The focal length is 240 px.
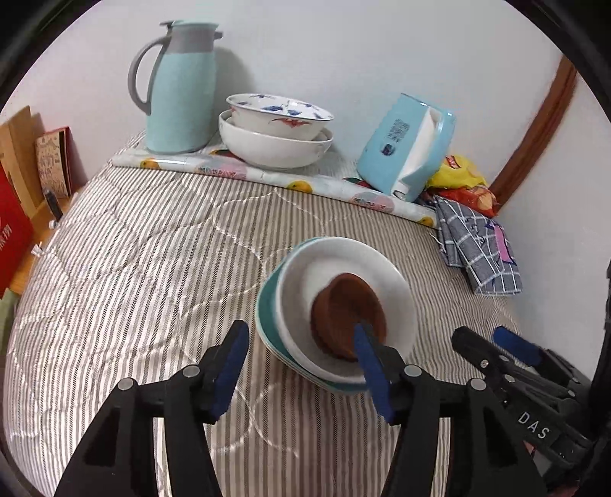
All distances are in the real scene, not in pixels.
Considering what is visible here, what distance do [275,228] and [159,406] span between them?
256 mm

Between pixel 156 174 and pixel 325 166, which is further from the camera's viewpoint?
pixel 325 166

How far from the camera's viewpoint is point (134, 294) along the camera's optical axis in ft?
0.64

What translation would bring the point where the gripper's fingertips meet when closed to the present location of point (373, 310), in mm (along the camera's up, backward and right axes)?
(-4, -66, 63)

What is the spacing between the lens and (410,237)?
1.226 ft

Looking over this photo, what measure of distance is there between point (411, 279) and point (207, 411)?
0.32m

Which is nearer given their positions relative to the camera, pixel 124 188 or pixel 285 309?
pixel 285 309

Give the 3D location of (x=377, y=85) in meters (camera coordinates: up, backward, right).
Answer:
(0.372, -0.362, 0.156)

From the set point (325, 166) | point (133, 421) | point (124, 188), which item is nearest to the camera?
point (133, 421)

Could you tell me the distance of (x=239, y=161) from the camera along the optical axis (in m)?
0.34

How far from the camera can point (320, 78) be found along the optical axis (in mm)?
355

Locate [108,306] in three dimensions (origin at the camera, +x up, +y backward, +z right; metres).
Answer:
(-0.042, -0.178, -0.198)

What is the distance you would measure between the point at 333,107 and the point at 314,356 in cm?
47.1

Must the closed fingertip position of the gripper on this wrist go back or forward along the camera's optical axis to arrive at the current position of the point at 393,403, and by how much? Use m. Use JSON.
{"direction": "back", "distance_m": 0.065}

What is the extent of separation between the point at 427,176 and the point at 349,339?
29.4 centimetres

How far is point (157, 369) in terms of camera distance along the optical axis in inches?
6.52

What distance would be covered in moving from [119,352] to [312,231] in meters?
0.27

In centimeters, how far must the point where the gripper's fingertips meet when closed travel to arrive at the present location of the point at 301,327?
3.2

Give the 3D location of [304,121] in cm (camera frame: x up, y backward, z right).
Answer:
(20.0, -28.1, 0.4)

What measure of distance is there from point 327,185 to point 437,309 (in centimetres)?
24.8

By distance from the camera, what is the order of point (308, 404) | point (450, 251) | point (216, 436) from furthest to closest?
point (450, 251), point (308, 404), point (216, 436)

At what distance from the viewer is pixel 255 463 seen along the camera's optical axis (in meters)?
0.14

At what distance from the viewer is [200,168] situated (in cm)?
30.6

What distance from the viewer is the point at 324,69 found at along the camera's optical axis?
338 mm

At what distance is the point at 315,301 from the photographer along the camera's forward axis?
17.3 centimetres

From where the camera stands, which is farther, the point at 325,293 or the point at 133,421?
the point at 325,293

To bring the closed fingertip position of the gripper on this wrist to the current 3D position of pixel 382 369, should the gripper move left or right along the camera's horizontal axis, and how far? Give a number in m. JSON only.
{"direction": "right", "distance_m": 0.030}
